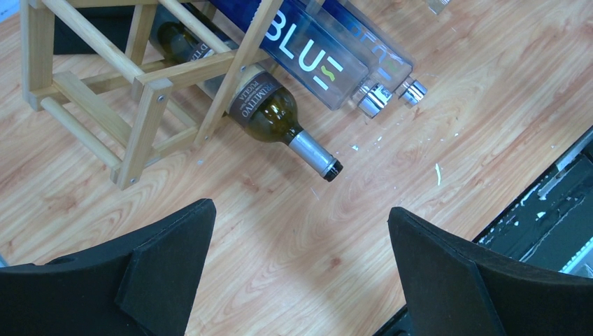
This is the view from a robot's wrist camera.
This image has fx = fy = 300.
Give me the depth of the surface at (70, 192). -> Looking through the camera, the surface at (70, 192) is about 42.5 cm away.
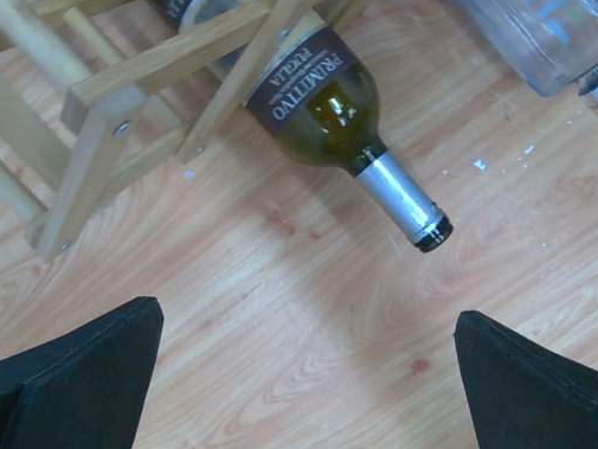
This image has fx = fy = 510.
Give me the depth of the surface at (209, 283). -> Looking through the camera, the surface at (209, 283) is about 41.9 cm away.
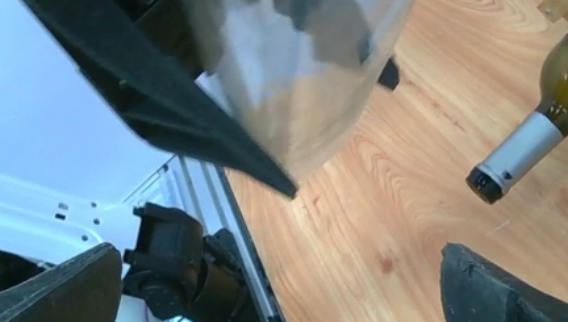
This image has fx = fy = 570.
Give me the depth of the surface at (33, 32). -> Looking through the camera, the surface at (33, 32) is about 69.0 cm away.
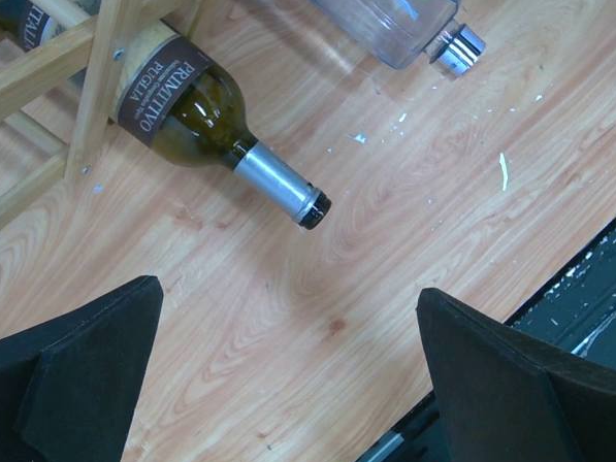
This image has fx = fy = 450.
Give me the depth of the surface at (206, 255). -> Looking through the camera, the surface at (206, 255) is about 39.6 cm away.
